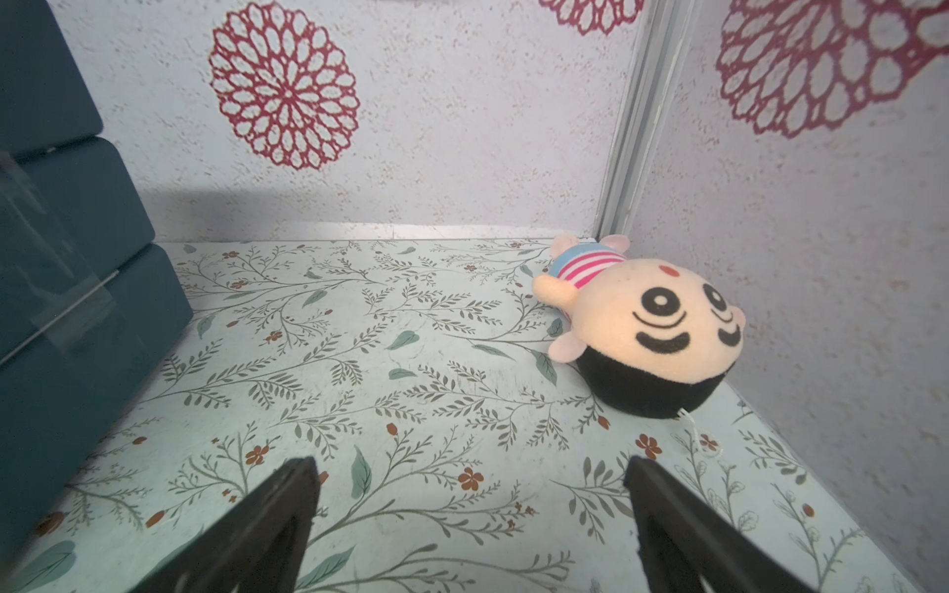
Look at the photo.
**Quick check: width of the plush doll?
A. 5 cm B. 11 cm C. 22 cm D. 2 cm**
B

**Distance of the plush doll from the lens?
A. 21 cm B. 31 cm**
A

